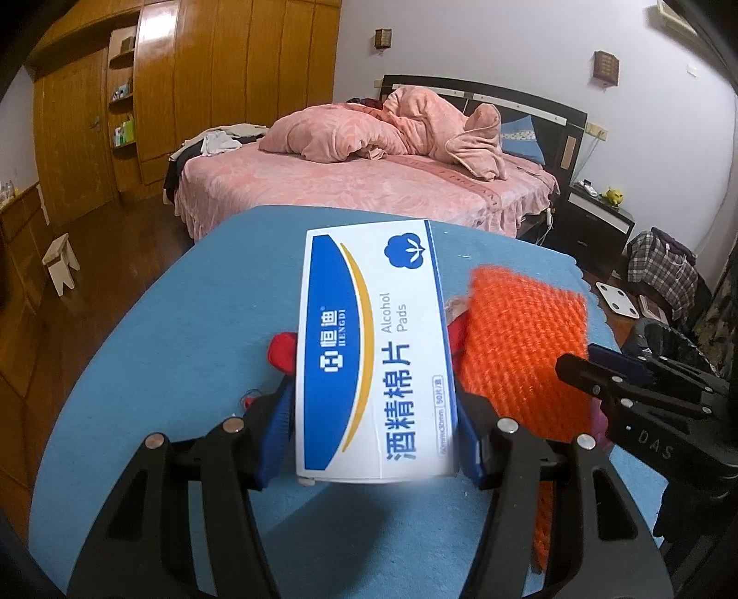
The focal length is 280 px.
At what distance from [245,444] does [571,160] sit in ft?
7.64

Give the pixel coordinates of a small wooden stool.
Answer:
[62,263]

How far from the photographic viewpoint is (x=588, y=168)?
4.735 feet

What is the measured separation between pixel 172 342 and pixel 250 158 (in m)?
1.00

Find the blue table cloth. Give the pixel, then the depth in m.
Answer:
[185,323], 0.231 m

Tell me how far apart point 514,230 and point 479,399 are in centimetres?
115.5

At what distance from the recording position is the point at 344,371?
0.10 meters

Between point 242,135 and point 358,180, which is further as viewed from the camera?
point 242,135

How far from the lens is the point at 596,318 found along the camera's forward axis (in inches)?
11.55

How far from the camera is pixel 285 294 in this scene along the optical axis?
27.6 centimetres

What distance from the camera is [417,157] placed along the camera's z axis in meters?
1.11

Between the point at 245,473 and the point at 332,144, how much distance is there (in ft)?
3.22

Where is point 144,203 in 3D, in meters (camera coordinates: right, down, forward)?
(-2.151, -0.951, 1.932)

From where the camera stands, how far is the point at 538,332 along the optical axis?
0.17m

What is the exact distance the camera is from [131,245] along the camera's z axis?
138.0cm

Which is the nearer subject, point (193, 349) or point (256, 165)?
point (193, 349)

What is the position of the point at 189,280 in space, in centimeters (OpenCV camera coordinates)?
(-21.1, -2.7, 28.2)

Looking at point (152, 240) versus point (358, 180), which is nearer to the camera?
point (358, 180)

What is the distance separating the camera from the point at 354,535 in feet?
0.39
